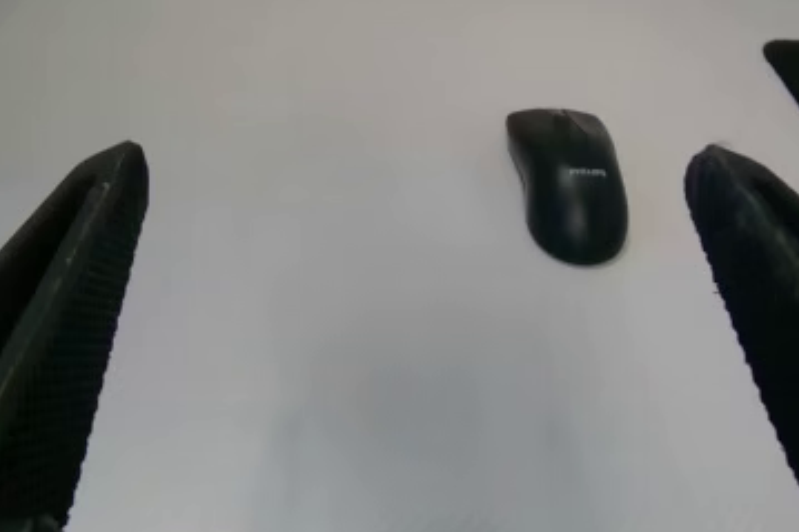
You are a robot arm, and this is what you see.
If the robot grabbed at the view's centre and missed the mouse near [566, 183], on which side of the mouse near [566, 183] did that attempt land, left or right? left
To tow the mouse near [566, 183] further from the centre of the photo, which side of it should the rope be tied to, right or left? right
